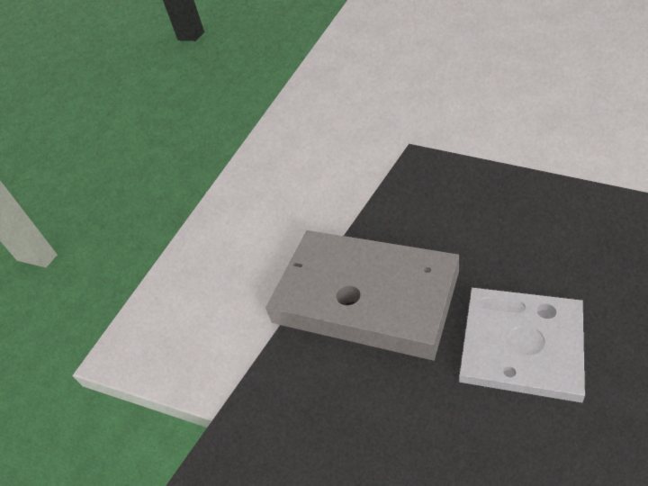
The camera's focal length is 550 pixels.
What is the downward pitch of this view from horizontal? 46 degrees
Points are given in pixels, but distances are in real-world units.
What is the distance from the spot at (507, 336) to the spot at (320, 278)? 0.205 m
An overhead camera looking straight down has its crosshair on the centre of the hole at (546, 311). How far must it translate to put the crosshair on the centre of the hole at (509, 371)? 0.082 m
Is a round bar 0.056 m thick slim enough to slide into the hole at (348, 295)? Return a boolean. False
